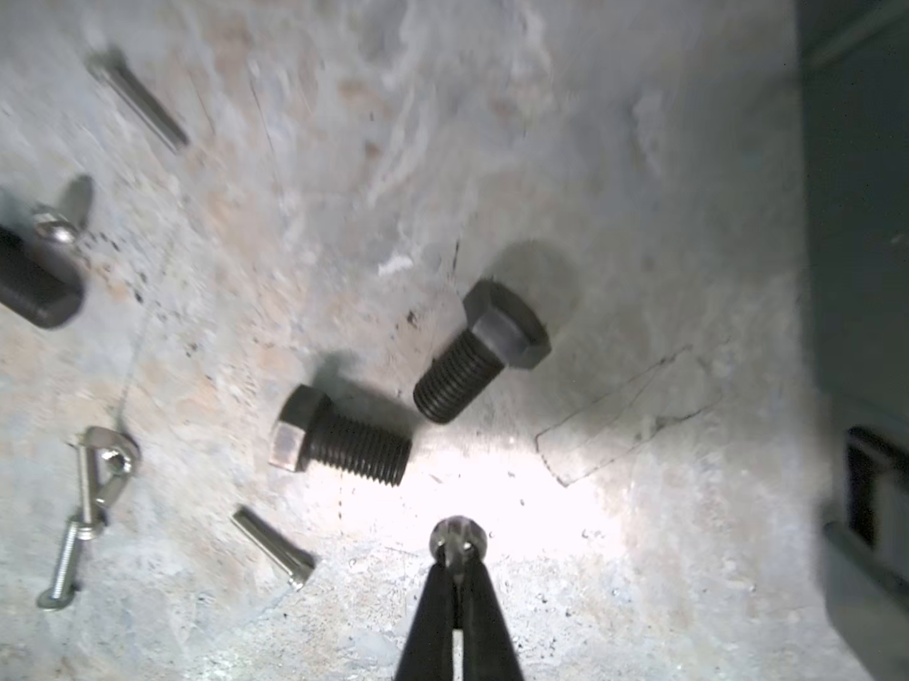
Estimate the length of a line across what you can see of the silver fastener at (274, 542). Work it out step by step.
Actual size: about 3.5 cm
Edge pixels: (241, 506), (308, 578)
Apparent size = sqrt((308 - 241)^2 + (578 - 506)^2) = 98 px
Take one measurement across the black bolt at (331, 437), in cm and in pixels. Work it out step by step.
Actual size: about 4.1 cm
Edge pixels: (276, 421), (406, 461)
Apparent size = sqrt((406 - 276)^2 + (461 - 421)^2) = 136 px
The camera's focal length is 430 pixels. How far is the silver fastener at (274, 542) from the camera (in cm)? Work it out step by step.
Distance = focal length * actual size / apparent size = 430 * 3.5 / 98 = 15.4 cm
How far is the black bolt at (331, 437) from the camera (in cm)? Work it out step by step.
Distance = focal length * actual size / apparent size = 430 * 4.1 / 136 = 13.0 cm
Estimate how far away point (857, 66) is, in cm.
9.3
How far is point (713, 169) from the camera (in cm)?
11.7
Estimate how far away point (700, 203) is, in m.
0.119
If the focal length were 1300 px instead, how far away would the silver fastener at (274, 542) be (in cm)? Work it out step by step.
Distance = focal length * actual size / apparent size = 1300 * 3.5 / 98 = 46.4 cm
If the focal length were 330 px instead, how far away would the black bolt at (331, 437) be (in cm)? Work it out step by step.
Distance = focal length * actual size / apparent size = 330 * 4.1 / 136 = 9.9 cm
